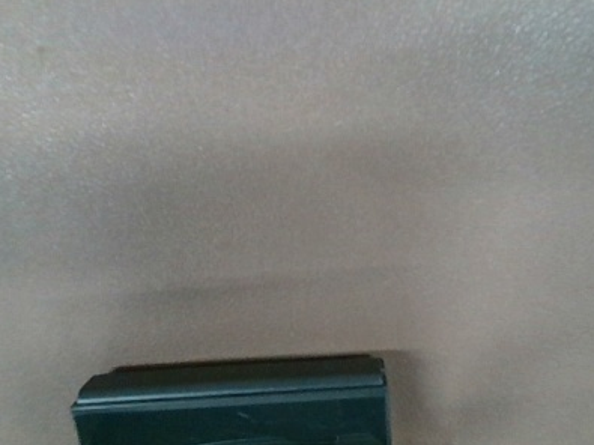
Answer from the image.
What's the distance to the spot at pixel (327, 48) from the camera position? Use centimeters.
12.3
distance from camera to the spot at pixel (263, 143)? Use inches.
5.0
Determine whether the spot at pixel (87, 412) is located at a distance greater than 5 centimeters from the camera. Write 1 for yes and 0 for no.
1
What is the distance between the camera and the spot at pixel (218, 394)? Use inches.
4.7
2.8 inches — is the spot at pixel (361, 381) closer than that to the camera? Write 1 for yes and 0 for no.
0
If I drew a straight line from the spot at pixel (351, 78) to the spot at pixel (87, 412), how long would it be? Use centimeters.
9.0
